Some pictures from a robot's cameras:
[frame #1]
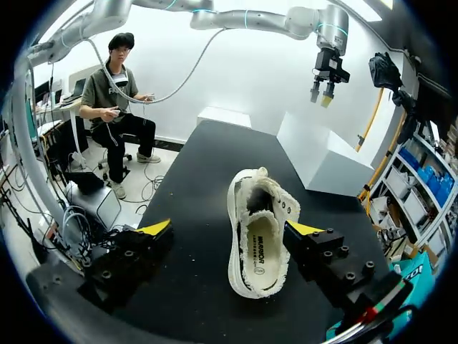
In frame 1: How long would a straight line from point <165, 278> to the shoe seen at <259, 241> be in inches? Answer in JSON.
{"estimate_in": 6.3}
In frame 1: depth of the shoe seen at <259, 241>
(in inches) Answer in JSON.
{"estimate_in": 8.9}
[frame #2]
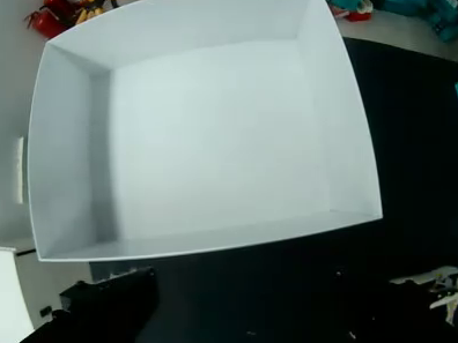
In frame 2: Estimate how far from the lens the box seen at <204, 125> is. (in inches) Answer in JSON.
{"estimate_in": 14.0}
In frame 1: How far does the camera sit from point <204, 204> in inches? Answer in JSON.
{"estimate_in": 11.6}
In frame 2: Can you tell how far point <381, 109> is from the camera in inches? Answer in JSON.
{"estimate_in": 13.7}
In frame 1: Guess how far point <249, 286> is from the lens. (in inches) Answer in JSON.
{"estimate_in": 5.7}
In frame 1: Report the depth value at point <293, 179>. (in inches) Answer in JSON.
{"estimate_in": 17.5}
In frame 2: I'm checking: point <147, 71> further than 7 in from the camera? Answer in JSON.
{"estimate": true}
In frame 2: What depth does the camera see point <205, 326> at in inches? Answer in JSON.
{"estimate_in": 12.8}
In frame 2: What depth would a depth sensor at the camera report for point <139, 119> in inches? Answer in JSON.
{"estimate_in": 14.3}
